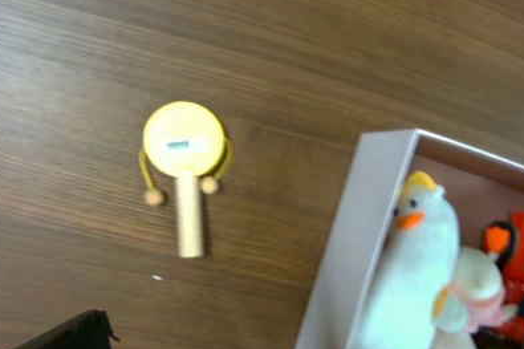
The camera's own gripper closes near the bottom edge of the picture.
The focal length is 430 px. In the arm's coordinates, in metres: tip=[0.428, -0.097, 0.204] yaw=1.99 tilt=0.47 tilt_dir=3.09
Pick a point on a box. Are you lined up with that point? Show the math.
Box: at (495, 187)
Spot straight below the gripper: (250, 213)
Offset right in the picture ≈ 0.196 m
Offset up in the picture ≈ 0.017 m
Picture right, in the arm's axes = (cos(yaw), sin(yaw)) = (cos(1.99), sin(1.99)) = (-0.407, 0.913)
Picture up, in the arm's axes = (-sin(yaw), cos(yaw)) = (-0.913, -0.407)
Move = offset right · picture right + offset up · picture up = 0.196 · (-0.407, 0.913) + 0.017 · (-0.913, -0.407) = (-0.095, 0.172) m
New position = tip + move = (0.428, -0.097) + (-0.095, 0.172) = (0.333, 0.075) m
Length of the move = √((-0.095)² + 0.172²) = 0.196 m
Lined up (within 0.02 m)? 0.196 ≥ 0.02, so no
